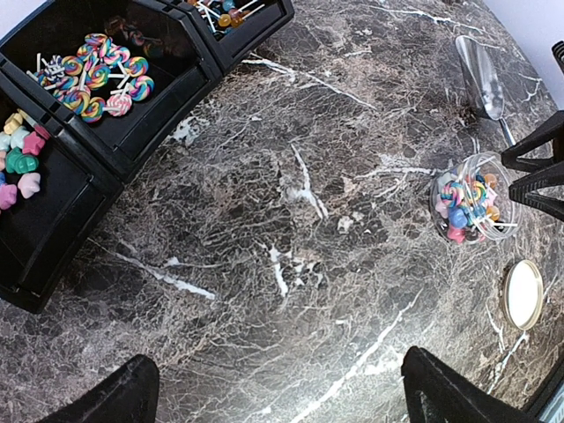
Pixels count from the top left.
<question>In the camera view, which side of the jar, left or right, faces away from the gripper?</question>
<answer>Right</answer>
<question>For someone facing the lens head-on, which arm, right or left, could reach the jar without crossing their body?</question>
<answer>Left</answer>
